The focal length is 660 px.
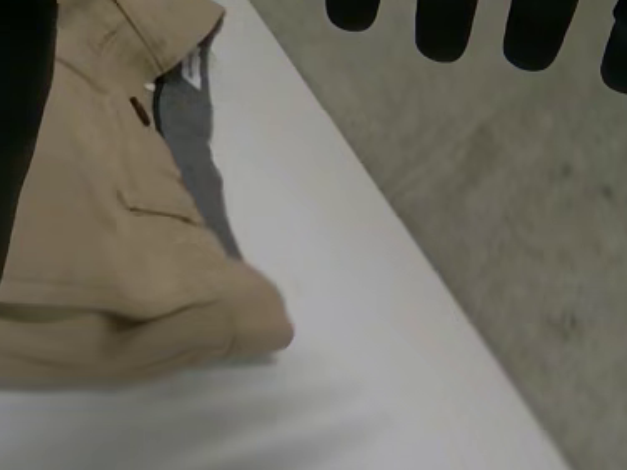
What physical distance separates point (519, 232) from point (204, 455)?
0.416 metres

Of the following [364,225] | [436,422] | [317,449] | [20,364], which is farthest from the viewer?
[364,225]

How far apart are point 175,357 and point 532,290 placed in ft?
1.298

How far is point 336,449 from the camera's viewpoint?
0.344 m

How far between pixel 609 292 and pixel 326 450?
13.24 inches

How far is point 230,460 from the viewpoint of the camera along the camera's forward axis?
0.287 meters

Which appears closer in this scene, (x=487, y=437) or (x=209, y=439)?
(x=209, y=439)

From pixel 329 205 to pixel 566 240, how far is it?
213 mm

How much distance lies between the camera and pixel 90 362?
0.263m

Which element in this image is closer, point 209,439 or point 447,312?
point 209,439

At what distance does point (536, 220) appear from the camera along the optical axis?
59.7cm

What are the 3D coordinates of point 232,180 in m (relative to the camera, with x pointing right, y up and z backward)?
(-0.057, 0.038, -0.476)

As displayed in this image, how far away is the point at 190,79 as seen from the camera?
0.529m

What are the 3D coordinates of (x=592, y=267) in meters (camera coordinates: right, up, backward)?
(0.243, -0.029, -0.565)

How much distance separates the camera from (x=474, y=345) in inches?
23.37

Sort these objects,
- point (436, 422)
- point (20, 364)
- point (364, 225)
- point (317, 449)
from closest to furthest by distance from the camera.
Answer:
point (20, 364) → point (317, 449) → point (436, 422) → point (364, 225)

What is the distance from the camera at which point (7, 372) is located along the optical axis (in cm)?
23.6

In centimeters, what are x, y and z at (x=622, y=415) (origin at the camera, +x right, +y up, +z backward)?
(26.4, -15.4, -54.3)

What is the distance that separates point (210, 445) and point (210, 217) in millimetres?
174

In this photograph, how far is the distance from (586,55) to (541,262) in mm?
183

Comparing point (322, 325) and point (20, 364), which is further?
point (322, 325)

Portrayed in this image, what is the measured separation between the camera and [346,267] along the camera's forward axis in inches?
20.07

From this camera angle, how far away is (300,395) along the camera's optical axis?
0.357 metres
